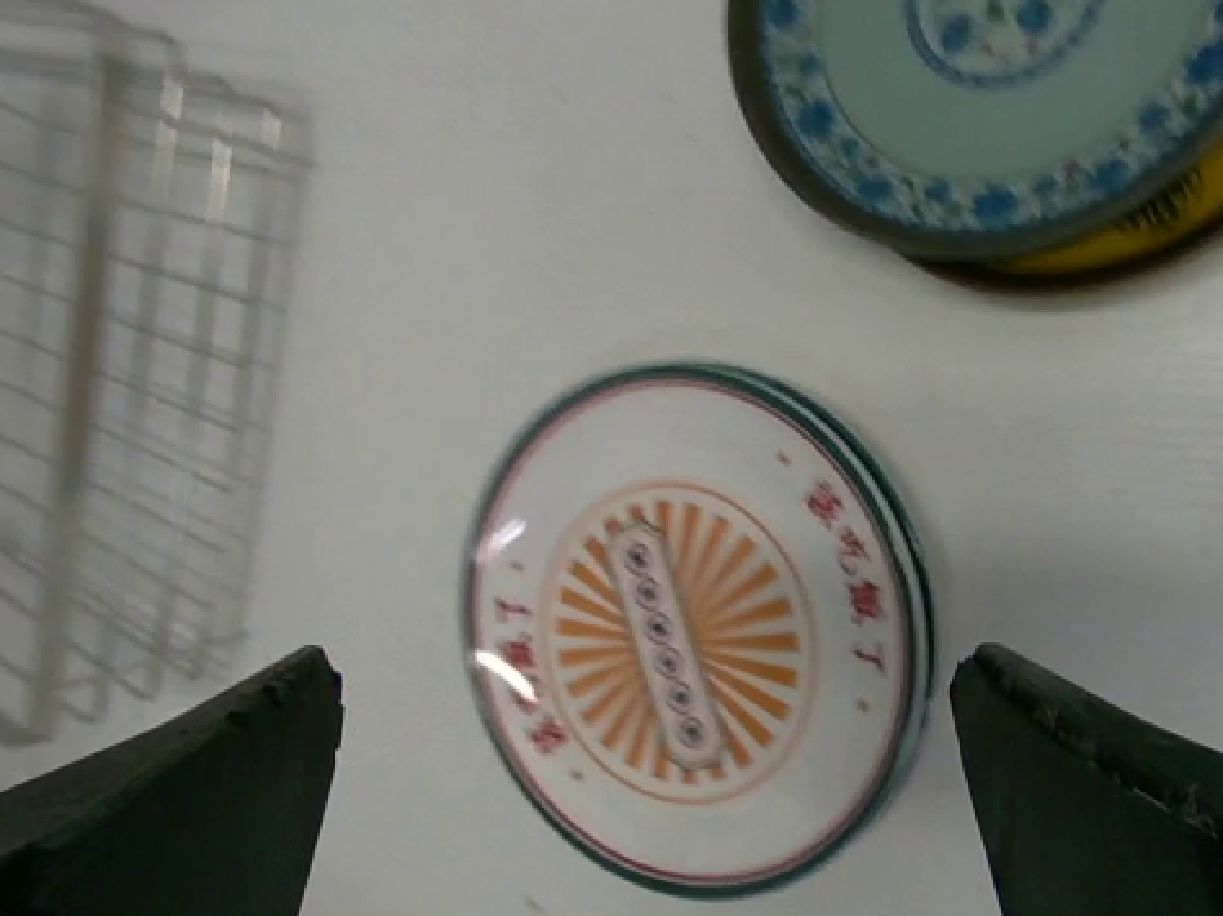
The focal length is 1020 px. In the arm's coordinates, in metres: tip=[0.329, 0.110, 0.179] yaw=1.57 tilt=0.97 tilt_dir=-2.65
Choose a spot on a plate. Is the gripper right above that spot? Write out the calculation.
Plate: pixel (981, 68)
Going straight down, the gripper lands at: (1006, 569)
Gap right in the picture ≈ 0.002 m
Gap up in the picture ≈ 0.140 m
Picture right, in the arm's axes = (cos(yaw), sin(yaw)) = (cos(1.57), sin(1.57)) = (0.001, 1.000)
Picture up, in the arm's axes = (-sin(yaw), cos(yaw)) = (-1.000, 0.001)
Move = gap right × picture right + gap up × picture up = 0.002 × (0.001, 1.000) + 0.140 × (-1.000, 0.001) = (-0.140, 0.002) m
Target = tip + move = (0.329, 0.110) + (-0.140, 0.002) = (0.189, 0.112) m
Length of the move = √((-0.140)² + 0.002²) = 0.140 m
Lined up (within 0.02 m)? 0.140 ≥ 0.02, so no
